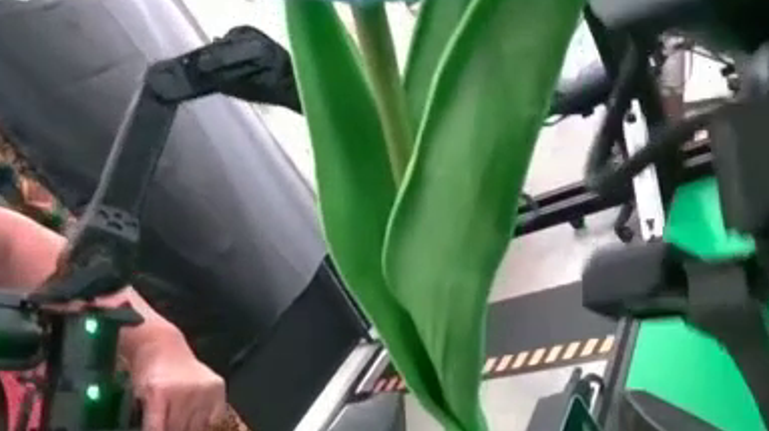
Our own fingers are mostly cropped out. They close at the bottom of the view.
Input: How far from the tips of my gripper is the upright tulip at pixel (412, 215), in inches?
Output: 1.6 inches.
